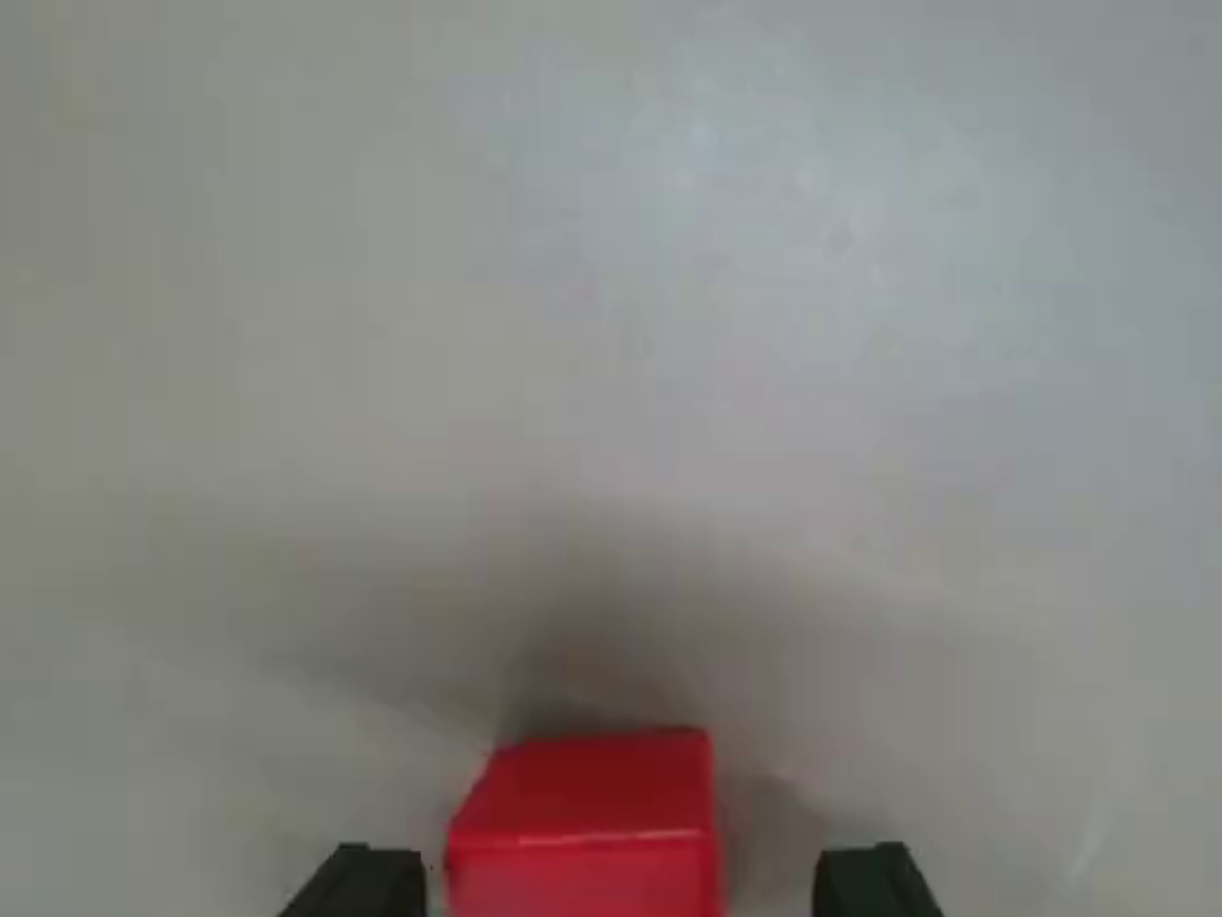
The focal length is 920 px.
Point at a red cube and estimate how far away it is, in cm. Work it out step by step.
Location: (585, 840)
Endpoints: (452, 913), (719, 893)
Size in pixels = √((719 - 452)² + (913 - 893)²) = 268 px
True size ≈ 4.6 cm
Distance from the camera = focal length · true size / size in pixels = 920 · 4.6 / 268 = 15.8 cm
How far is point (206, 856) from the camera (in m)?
0.211
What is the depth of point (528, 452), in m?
0.195
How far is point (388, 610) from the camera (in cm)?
20.1
